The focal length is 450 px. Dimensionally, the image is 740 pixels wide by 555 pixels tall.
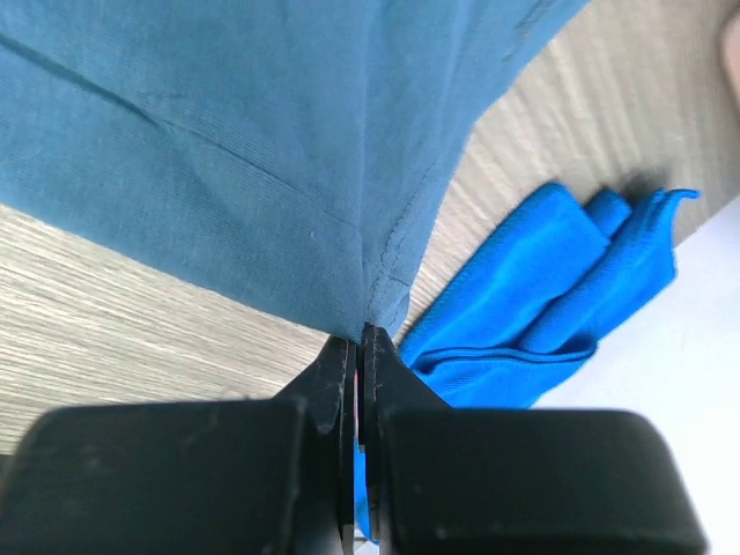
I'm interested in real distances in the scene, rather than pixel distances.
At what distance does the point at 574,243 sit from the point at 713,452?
19.9 cm

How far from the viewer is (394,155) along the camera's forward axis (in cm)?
17.9

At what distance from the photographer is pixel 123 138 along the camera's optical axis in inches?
5.63

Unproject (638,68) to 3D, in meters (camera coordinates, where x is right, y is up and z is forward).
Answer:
(0.124, 0.097, 0.209)

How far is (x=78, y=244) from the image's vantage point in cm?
15.6

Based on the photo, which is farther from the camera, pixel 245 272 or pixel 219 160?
pixel 245 272

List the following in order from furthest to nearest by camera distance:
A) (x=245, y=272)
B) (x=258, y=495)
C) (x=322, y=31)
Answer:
(x=245, y=272) → (x=322, y=31) → (x=258, y=495)

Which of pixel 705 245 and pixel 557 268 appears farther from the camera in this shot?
pixel 705 245

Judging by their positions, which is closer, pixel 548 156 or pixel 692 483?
pixel 548 156

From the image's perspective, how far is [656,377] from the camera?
34.7cm

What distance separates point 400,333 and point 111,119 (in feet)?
0.571

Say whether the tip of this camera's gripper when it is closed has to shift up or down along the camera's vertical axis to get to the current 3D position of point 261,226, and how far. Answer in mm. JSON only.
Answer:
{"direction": "up", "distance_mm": 38}

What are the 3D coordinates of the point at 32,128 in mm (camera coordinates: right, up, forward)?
(-99, 43, 131)

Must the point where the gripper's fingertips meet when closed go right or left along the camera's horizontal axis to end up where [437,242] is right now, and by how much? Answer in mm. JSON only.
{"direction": "right", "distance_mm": 36}

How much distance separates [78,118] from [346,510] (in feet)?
0.447

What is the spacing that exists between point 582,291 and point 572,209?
5.5 cm

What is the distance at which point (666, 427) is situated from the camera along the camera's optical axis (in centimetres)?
33.1

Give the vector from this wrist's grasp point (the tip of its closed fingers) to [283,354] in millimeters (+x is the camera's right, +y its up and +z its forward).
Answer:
(-42, -22, 83)

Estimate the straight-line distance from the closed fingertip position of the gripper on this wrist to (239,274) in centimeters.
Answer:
6.7

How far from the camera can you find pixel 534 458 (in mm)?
32

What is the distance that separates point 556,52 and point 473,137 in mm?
47

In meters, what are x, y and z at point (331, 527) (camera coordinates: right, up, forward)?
(-0.006, -0.036, 0.064)

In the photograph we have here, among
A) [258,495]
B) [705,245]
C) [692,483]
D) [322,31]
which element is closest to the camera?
[258,495]

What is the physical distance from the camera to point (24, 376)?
18.0 centimetres

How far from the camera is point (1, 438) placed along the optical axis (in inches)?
7.61

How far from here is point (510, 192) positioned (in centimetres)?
22.5

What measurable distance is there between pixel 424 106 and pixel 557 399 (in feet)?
0.991
